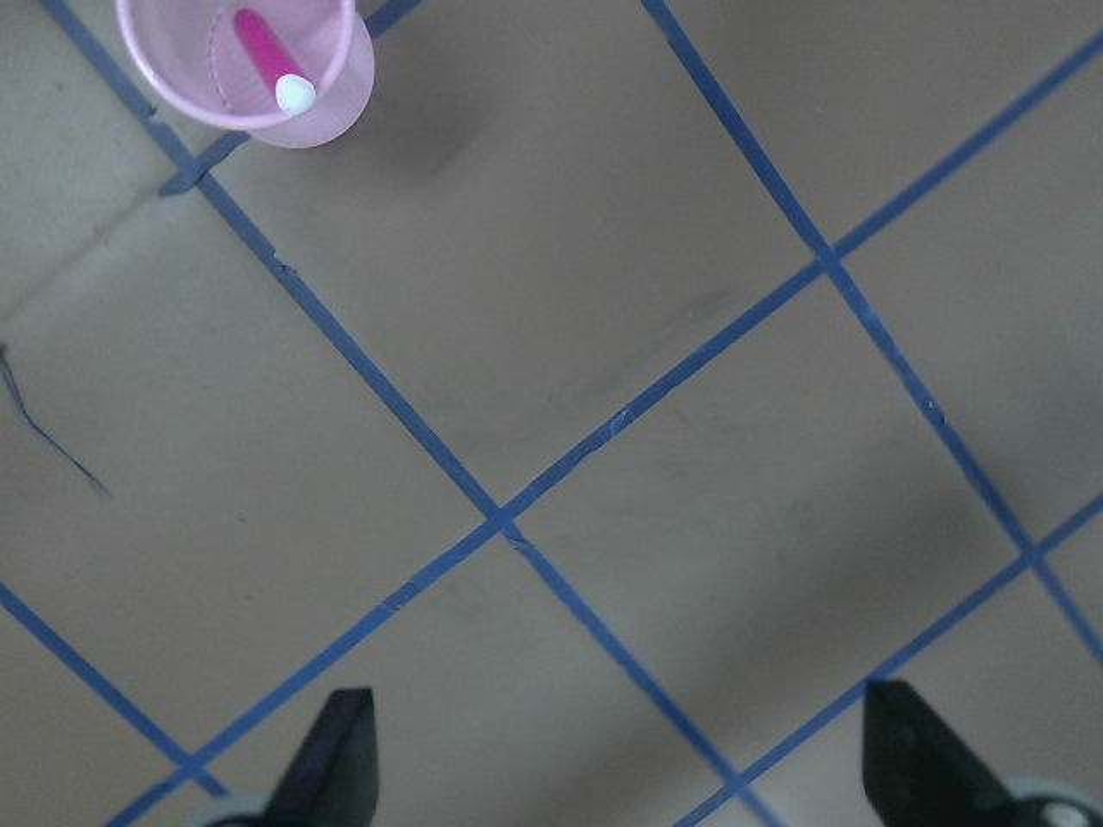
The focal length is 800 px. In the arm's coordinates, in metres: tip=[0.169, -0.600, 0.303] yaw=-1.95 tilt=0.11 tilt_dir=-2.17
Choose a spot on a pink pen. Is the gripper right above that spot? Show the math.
Pink pen: pixel (285, 78)
Going straight down, the gripper lands at: (521, 445)
Offset right in the picture ≈ -0.092 m
Offset up in the picture ≈ 0.167 m
Picture right, in the arm's axes = (cos(yaw), sin(yaw)) = (cos(-1.95), sin(-1.95)) = (-0.370, -0.929)
Picture up, in the arm's axes = (-sin(yaw), cos(yaw)) = (0.929, -0.370)
Move = offset right · picture right + offset up · picture up = -0.092 · (-0.370, -0.929) + 0.167 · (0.929, -0.370) = (0.189, 0.024) m
Target = tip + move = (0.169, -0.600) + (0.189, 0.024) = (0.358, -0.576) m
Distance to move = √(0.189² + 0.024²) = 0.191 m
Lined up (within 0.02 m)? 0.191 ≥ 0.02, so no
